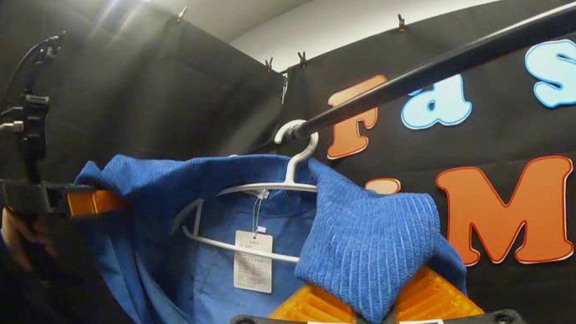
**For this image, is the rail at (503,45) less than 270 millimetres away from the camera?
[1] No [2] Yes**
2

**How far off is the spot at (337,279) from whoever took this picture?
[1] 36 millimetres [2] 61 millimetres [3] 104 millimetres**
3

**Estimate the camera's range to the spot at (370,317).
[1] 82 millimetres [2] 207 millimetres [3] 130 millimetres [4] 331 millimetres**
1

**Is it the spot at (353,124) or the spot at (462,188) that's closer to the camera?
[1] the spot at (462,188) [2] the spot at (353,124)**
1

**Of the spot at (334,138) and the spot at (400,291), which sits deeper in the scene?
[1] the spot at (334,138) [2] the spot at (400,291)**
1

